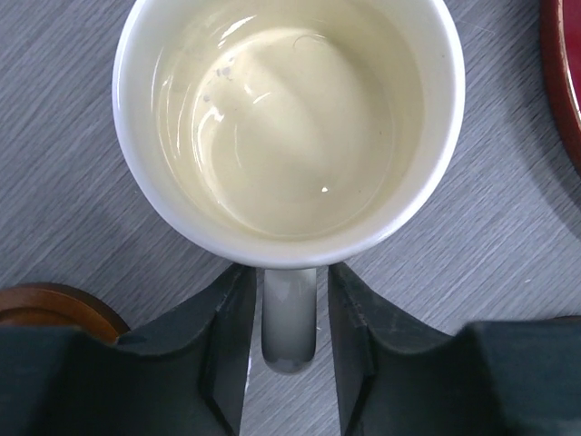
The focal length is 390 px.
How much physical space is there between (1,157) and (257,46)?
0.148 metres

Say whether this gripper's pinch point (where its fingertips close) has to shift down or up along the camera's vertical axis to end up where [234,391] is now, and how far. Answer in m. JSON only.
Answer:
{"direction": "down", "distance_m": 0.030}

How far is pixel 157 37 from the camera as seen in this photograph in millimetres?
108

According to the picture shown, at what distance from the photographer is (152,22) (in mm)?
104

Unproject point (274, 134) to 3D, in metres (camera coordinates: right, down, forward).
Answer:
(-0.006, -0.030, 0.141)

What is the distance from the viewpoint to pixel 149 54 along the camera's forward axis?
0.108 m

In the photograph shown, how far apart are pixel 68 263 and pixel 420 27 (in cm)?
19.0

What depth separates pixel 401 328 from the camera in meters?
0.082

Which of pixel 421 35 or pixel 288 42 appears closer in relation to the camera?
pixel 421 35

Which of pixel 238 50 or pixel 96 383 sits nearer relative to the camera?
pixel 96 383

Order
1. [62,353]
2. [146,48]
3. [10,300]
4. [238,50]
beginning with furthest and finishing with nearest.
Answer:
1. [10,300]
2. [238,50]
3. [146,48]
4. [62,353]

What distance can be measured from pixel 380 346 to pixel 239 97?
0.336ft

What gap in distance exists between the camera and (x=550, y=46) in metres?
0.172

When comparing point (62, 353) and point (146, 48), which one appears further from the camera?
point (146, 48)

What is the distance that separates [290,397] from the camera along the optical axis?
0.657ft

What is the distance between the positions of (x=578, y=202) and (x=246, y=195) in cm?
16.8

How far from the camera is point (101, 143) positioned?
0.640 ft

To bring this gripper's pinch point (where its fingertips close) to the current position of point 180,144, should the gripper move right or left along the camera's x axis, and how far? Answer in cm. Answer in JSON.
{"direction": "left", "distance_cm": 3.6}

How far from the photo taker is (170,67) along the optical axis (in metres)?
0.118

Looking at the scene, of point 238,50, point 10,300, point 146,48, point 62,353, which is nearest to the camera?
point 62,353

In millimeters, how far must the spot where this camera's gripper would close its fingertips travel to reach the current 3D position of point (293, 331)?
28

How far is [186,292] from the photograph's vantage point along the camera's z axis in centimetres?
19.8

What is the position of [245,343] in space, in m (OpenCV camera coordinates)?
(-0.015, 0.043, 0.133)

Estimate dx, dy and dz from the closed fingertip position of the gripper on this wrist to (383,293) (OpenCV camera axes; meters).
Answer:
(0.047, 0.019, 0.047)

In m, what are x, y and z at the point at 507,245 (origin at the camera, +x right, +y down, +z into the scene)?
(0.109, 0.014, 0.194)

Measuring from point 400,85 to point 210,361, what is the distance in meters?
0.097

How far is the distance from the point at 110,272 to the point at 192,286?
42mm
